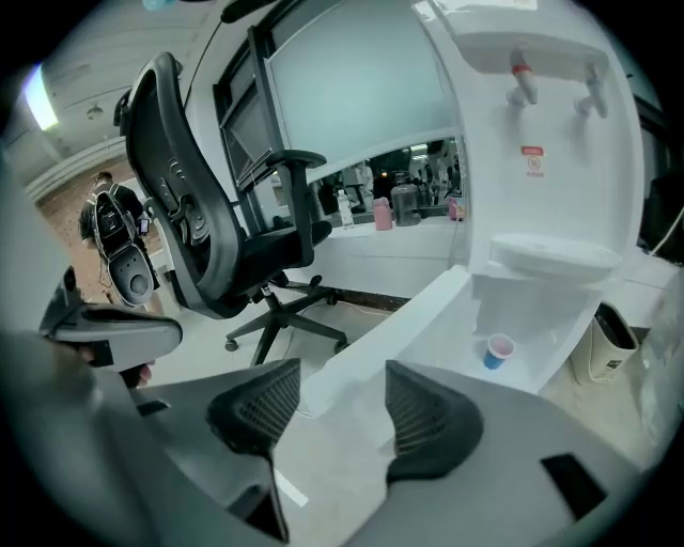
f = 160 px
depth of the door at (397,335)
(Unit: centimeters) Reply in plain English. The door at (397,335) has a depth from the camera of 15.4 cm.
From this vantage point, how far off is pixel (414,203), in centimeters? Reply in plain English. In camera coordinates, pixel (414,203) has a depth of 62.0 cm.
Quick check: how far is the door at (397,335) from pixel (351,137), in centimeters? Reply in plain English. The straight-line distance between the door at (397,335) and pixel (351,137) is 105.8 cm.
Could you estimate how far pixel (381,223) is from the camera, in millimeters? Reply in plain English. Seen from the camera, pixel (381,223) lies at a depth of 665 mm.
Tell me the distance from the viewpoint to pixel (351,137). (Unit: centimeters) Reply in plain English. Measured from the camera, pixel (351,137) is 75.0 cm away.
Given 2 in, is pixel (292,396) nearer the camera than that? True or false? False
